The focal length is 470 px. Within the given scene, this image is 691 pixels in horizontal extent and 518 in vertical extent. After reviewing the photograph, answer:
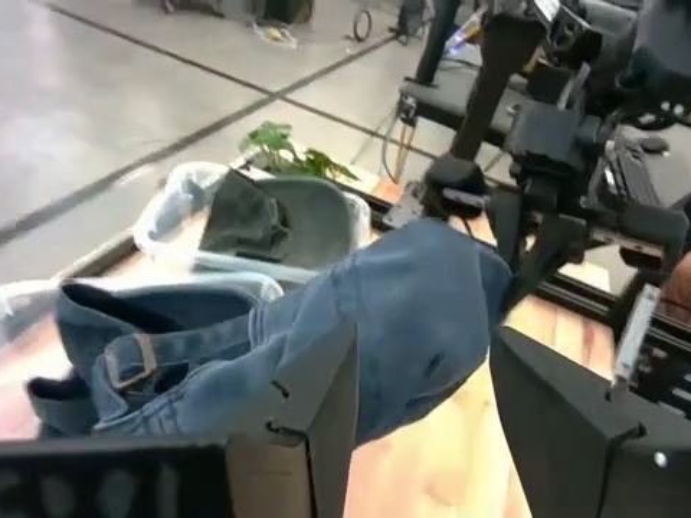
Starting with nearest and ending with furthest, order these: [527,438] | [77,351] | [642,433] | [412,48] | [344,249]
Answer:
[642,433] → [527,438] → [77,351] → [344,249] → [412,48]

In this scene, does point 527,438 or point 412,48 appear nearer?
point 527,438

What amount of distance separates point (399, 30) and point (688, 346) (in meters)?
4.31

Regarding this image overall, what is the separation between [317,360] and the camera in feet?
0.28

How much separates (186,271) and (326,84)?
3230mm

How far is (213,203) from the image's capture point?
2.118ft

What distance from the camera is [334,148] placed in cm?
278.7

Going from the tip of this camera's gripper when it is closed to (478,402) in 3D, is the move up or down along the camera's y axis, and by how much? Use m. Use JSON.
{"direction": "down", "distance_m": 0.171}

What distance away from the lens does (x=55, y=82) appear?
2.87 m

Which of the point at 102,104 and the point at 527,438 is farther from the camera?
the point at 102,104

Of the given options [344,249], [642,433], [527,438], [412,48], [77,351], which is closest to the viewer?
[642,433]

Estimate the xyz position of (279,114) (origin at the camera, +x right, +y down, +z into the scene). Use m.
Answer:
(-0.406, -0.917, 3.012)

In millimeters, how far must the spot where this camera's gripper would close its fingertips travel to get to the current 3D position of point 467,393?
550

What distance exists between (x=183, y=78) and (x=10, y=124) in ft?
3.65

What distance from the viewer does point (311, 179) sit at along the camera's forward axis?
0.64 metres

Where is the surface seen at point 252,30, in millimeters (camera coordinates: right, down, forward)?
(-790, -1970, 4112)

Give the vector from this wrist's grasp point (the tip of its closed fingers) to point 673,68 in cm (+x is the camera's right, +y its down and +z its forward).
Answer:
(17.7, -13.5, 15.4)

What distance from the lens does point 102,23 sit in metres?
3.60

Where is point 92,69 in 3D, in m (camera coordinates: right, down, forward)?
(-1.588, -1.198, 3.096)

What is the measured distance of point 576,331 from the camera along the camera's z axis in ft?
2.45

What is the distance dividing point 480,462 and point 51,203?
7.019 feet

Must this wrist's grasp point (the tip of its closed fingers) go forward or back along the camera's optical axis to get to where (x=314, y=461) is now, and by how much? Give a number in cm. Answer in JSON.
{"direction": "back", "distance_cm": 4.4}

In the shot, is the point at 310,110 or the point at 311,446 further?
the point at 310,110

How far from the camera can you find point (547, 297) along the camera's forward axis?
79.4cm

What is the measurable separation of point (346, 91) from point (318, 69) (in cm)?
43.7

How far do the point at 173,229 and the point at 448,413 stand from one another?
41.5 centimetres

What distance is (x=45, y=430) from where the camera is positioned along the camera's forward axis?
0.48m
